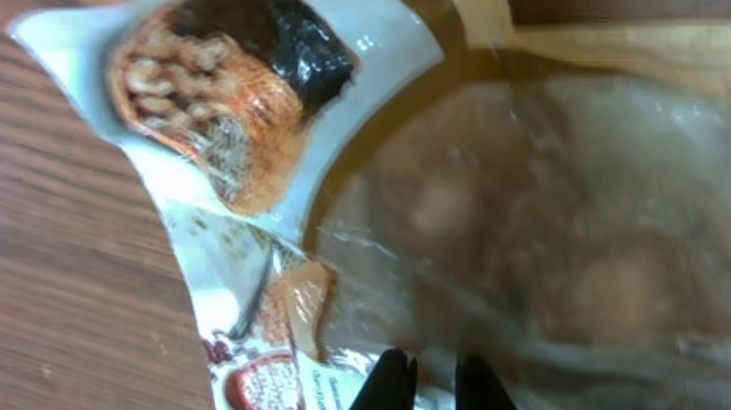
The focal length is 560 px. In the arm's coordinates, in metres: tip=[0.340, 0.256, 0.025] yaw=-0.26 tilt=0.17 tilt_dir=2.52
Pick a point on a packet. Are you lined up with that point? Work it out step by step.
Packet: at (575, 218)
Where the gripper would land: (460, 329)
Offset right in the picture ≈ 0.020 m
Offset up in the picture ≈ 0.022 m
Picture right, in the arm's axes = (cos(yaw), sin(yaw)) = (cos(-0.26), sin(-0.26)) = (0.966, -0.257)
Picture up, in the arm's axes = (-sin(yaw), cos(yaw)) = (0.257, 0.966)
Move = offset right * picture right + offset up * picture up = 0.020 * (0.966, -0.257) + 0.022 * (0.257, 0.966) = (0.025, 0.016) m
Goal = tip + move = (0.340, 0.256) + (0.025, 0.016) = (0.365, 0.272) m
Distance to move = sqrt(0.025^2 + 0.016^2) = 0.030 m
Lined up (within 0.02 m)? 0.030 >= 0.02, so no
